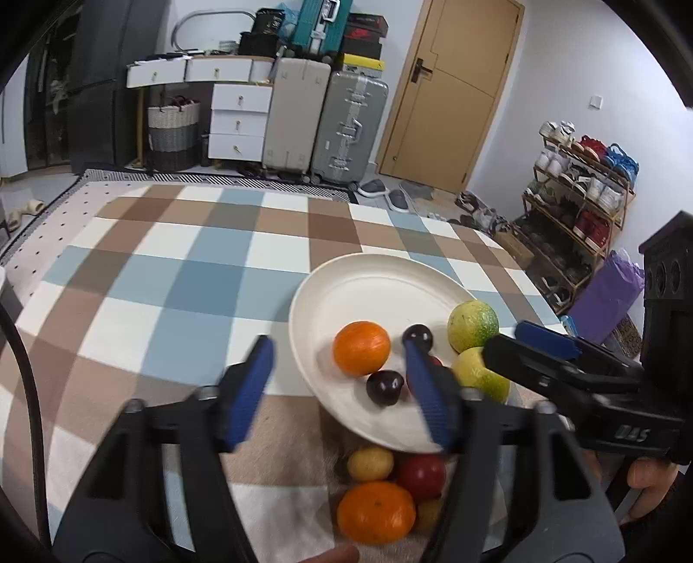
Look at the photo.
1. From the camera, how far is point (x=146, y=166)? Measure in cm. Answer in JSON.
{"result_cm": 159.9}
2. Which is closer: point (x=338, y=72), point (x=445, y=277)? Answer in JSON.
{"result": "point (x=445, y=277)"}
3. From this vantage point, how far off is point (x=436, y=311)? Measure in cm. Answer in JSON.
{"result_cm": 28.8}
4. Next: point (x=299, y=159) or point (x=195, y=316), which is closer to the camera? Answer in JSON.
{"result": "point (x=195, y=316)"}
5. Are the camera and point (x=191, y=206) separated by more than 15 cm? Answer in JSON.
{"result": true}
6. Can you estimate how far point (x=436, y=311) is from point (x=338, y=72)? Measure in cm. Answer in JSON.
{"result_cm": 161.1}
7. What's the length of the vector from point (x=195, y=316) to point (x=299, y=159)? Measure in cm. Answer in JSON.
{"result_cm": 166.5}
